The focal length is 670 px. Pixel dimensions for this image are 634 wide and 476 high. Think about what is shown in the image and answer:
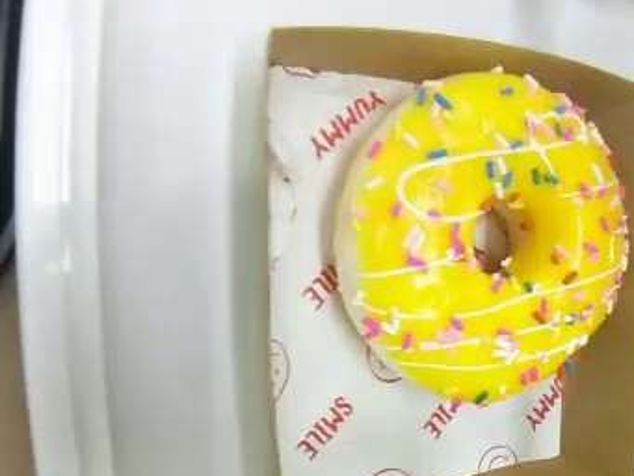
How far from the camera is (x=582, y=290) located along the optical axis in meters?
0.178

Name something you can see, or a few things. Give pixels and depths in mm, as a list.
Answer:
- brown cardboard holder [610,411]: 208 mm

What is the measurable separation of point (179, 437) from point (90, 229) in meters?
0.062

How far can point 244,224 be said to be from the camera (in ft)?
0.584

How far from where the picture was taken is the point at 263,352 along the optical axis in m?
0.181

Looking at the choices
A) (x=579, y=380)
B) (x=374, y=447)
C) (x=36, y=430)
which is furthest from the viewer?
(x=579, y=380)

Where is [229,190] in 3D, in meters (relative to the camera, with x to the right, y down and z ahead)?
(-0.023, -0.013, 0.176)

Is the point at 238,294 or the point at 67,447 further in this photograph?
the point at 238,294

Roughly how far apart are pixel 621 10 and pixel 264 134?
6.06 inches

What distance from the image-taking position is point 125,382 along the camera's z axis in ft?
0.543

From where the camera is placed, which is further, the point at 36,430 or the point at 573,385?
the point at 573,385

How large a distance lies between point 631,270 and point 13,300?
0.615 feet

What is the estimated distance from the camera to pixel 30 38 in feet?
0.459

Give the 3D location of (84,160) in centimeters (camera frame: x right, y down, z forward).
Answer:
(-5.4, -1.9, 14.9)

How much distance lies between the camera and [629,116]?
20.0 cm

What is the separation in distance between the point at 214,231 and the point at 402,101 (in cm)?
6.0

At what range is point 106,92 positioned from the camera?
159 millimetres

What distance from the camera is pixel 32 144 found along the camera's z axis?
0.141 metres
